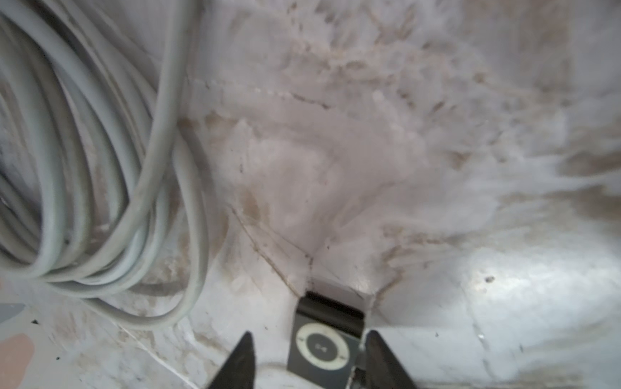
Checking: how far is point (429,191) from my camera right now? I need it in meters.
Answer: 0.076 m.
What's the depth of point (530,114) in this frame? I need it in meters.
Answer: 0.062 m.
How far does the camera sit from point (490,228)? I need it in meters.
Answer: 0.073 m.
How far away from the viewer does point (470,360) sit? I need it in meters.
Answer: 0.088 m.
